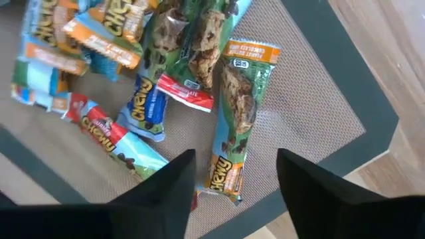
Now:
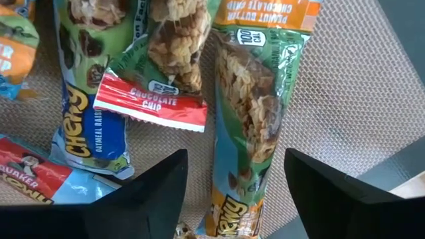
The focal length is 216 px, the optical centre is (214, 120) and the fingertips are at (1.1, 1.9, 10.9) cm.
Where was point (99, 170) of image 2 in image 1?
[144, 132]
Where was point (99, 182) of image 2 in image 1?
[141, 142]
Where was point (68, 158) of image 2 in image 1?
[129, 122]
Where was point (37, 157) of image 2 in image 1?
[112, 118]
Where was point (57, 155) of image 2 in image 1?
[121, 121]
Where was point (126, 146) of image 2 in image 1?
[163, 119]
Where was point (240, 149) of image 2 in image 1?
[230, 125]
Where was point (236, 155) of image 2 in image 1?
[227, 130]
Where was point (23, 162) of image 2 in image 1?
[105, 119]
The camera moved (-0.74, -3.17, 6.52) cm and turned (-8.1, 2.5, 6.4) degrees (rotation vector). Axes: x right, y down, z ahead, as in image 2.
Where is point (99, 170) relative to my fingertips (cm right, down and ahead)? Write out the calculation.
In image 1: (144, 132)
Lens distortion: small
With the camera's turn undone = (144, 132) rotated by (8.1, -2.5, -6.4) degrees = (134, 110)
Shift in y = 110 − 170 = -60 px
Pixels from centre = 110 − 120 = -10 px
Depth = (focal length × move down − pixels from centre × move ahead) ÷ shift = (216 × (-3.17) − (-10) × 6.52) ÷ (-60) = (-684.72 − (-65.2)) ÷ (-60) = -619.52 ÷ (-60) = 10.3 cm
Right of the camera = (x − centre x) × depth ÷ focal length = (99 − 214) × 10.3 ÷ 216 = -5.5 cm
Down from the camera = (y − centre y) × depth ÷ focal length = (170 − 120) × 10.3 ÷ 216 = 2.4 cm
From the fingertips = (right, down, depth) − fingertips = (-5.5, 2.4, 10.3) − (1.1, 1.9, 10.9) = (-6.6, 0.5, -0.6) cm
Between the fingers? no
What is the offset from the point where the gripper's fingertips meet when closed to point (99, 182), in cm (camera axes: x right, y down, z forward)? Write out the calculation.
In image 1: (141, 142)
Lens distortion: small
With the camera's turn undone = (141, 142) rotated by (8.1, -2.5, -6.4) degrees = (132, 120)
Shift in y = 120 − 182 = -62 px
Pixels from centre = 120 − 120 = 0 px
Depth = (focal length × move down − pixels from centre × move ahead) ÷ shift = (216 × (-3.17) − 0 × 6.52) ÷ (-62) = (-684.72 − 0) ÷ (-62) = -684.72 ÷ (-62) = 11.0 cm
Right of the camera = (x − centre x) × depth ÷ focal length = (99 − 214) × 11.0 ÷ 216 = -5.9 cm
Down from the camera = (y − centre y) × depth ÷ focal length = (182 − 120) × 11.0 ÷ 216 = 3.2 cm
From the fingertips = (right, down, depth) − fingertips = (-5.9, 3.2, 11.0) − (1.1, 1.9, 10.9) = (-7.0, 1.3, 0.1) cm
Between the fingers? no
